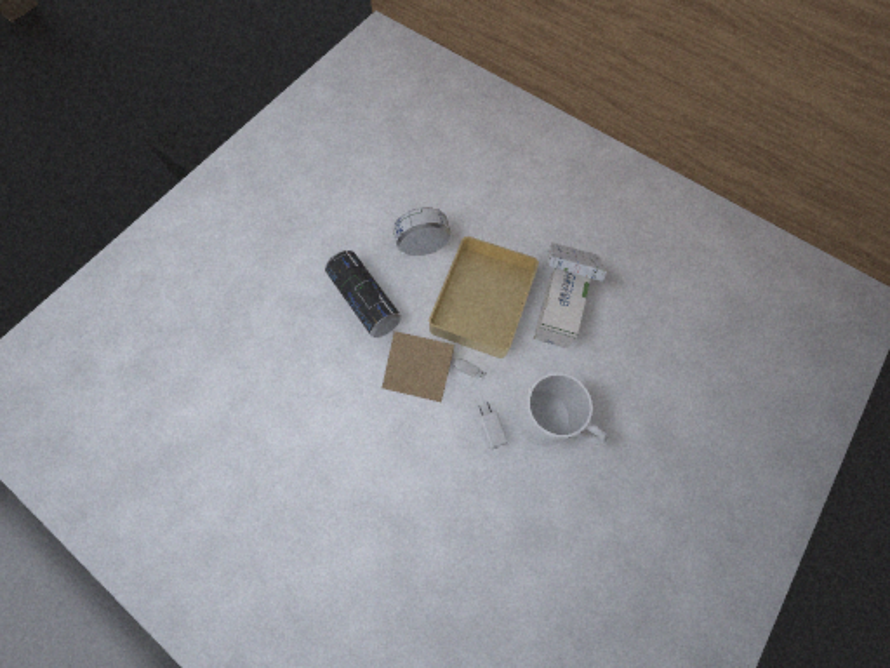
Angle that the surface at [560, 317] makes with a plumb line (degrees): 90 deg
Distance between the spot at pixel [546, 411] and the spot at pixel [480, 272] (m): 0.236 meters
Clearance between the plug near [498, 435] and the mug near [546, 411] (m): 0.022 meters
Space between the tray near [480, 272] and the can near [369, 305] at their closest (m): 0.042 meters
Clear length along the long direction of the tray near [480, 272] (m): 0.152 meters
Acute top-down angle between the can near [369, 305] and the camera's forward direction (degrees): 36 deg
